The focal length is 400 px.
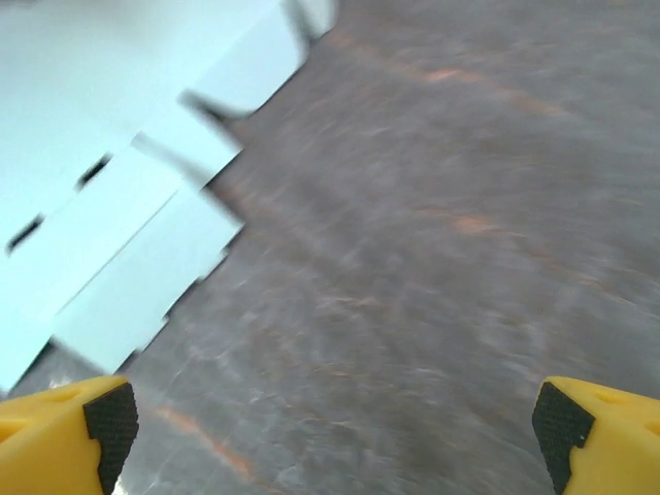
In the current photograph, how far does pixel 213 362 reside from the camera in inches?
7.76

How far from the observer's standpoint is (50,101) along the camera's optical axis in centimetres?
23.6

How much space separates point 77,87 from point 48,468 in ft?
0.80

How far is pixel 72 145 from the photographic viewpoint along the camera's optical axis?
0.732 ft

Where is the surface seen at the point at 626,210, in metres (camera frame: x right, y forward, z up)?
(0.167, 0.228, 0.019)

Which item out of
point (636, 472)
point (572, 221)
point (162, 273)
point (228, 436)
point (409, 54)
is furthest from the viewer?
point (409, 54)

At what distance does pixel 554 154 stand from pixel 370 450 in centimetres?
20.0

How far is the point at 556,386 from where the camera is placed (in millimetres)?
85

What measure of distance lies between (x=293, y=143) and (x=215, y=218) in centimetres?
7.1

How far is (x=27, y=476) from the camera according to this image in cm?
6.2

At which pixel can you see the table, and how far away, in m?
(434, 257), 0.218 m

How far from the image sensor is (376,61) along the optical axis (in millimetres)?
278

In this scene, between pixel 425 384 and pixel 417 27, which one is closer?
pixel 425 384

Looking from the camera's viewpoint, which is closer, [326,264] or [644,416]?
[644,416]

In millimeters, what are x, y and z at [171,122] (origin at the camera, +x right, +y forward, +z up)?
(-94, 233, 71)

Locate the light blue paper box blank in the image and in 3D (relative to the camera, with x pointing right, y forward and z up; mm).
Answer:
(103, 155), at (-127, 221, 49)

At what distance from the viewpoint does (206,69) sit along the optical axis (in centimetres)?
24.5

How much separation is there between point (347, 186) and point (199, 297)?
0.338 ft

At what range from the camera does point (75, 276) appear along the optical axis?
0.627 ft
